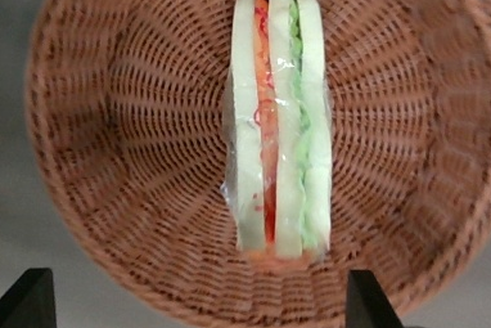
In this picture, how far from the camera is the round reddish-brown basket located at (124, 125)?
a: 103.1 cm
b: 72.3 cm
c: 35.5 cm
d: 50.7 cm
c
If the end effector should aim straight at the round reddish-brown basket located at (124, 125), what in-plane move is needed?
a: left by 7.0 cm and up by 1.4 cm
b: right by 7.0 cm and up by 1.4 cm
a
For alignment with the sandwich located at (279, 143), how should the TCP move across and up or down in its own frame?
a: left by 3.1 cm and down by 2.6 cm
b: left by 3.1 cm and up by 2.6 cm
c: right by 3.1 cm and up by 2.6 cm
d: right by 3.1 cm and down by 2.6 cm
c
How far is it, along the gripper's heading, from the fingertips to the sandwich located at (279, 143)?
a: 8.4 cm
b: 32.1 cm
c: 16.4 cm
a
